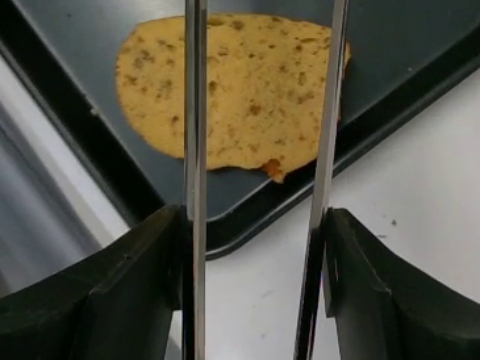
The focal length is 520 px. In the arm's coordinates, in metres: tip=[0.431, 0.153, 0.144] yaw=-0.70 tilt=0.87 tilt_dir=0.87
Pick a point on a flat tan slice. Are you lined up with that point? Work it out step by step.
Flat tan slice: pixel (230, 91)
Going straight down, the gripper lands at: (265, 188)
Offset right in the image ~ -0.017 m
Offset up in the image ~ 0.048 m
Image right, in the arm's axes = (cos(yaw), sin(yaw)) = (cos(-0.70), sin(-0.70)) = (0.765, -0.644)
Image up, in the arm's axes = (-sin(yaw), cos(yaw)) = (0.644, 0.765)
Move = offset right * image right + offset up * image up = -0.017 * (0.765, -0.644) + 0.048 * (0.644, 0.765) = (0.018, 0.048) m
Target = tip + move = (0.431, 0.153) + (0.018, 0.048) = (0.449, 0.201) m
Distance to move = sqrt(0.018**2 + 0.048**2) = 0.051 m
Lined up (within 0.02 m)? 0.051 >= 0.02, so no
